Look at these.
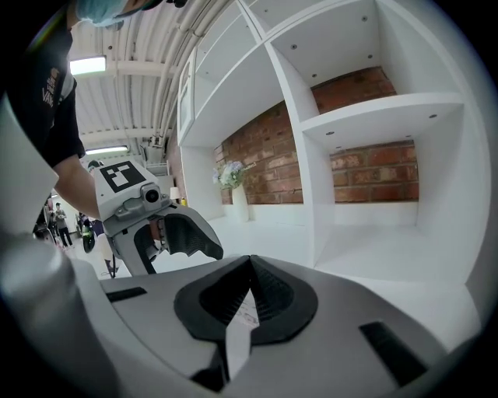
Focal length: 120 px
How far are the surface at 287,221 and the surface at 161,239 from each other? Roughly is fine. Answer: 44cm
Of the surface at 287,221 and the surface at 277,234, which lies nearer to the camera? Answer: the surface at 277,234
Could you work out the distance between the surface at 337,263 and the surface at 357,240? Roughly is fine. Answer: 10cm
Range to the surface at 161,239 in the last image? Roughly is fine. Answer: 16cm
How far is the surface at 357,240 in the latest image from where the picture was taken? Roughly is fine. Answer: 22cm
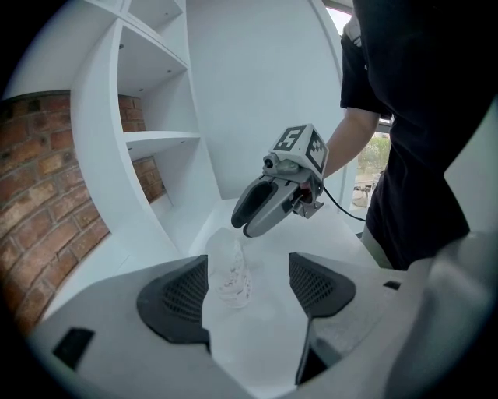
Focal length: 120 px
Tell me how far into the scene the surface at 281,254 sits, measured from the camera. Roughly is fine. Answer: 22cm
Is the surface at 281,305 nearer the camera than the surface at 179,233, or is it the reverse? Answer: the surface at 281,305
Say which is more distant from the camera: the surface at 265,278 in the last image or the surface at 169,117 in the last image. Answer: the surface at 169,117 in the last image
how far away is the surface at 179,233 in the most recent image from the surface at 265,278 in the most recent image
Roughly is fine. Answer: 26cm
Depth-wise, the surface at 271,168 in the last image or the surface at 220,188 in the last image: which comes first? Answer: the surface at 271,168 in the last image
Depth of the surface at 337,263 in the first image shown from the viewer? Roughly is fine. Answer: 17cm
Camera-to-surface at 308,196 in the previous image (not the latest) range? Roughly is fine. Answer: 17cm
